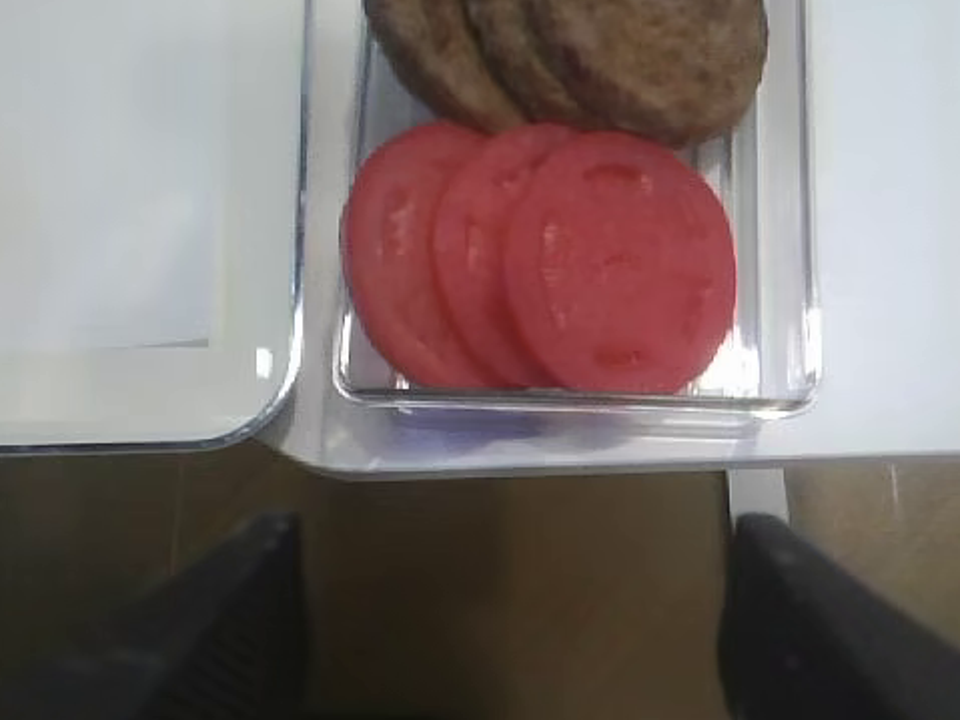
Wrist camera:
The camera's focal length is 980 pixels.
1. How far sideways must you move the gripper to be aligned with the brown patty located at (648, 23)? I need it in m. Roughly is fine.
0.04 meters right
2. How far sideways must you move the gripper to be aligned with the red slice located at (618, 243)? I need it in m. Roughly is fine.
0.03 meters right
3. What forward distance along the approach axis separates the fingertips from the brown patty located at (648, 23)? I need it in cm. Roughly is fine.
21 centimeters
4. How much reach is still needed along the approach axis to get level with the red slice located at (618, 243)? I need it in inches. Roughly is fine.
7 inches
